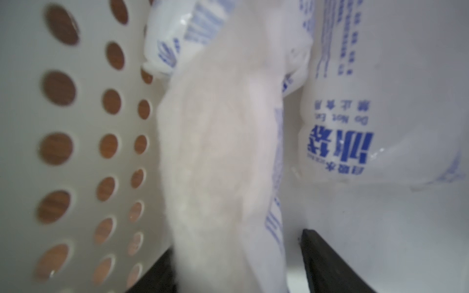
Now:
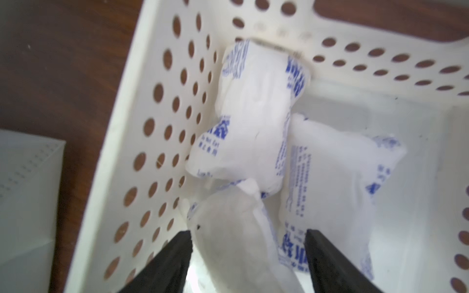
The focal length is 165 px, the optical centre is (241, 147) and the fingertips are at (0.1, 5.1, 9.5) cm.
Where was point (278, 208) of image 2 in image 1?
[300, 98]
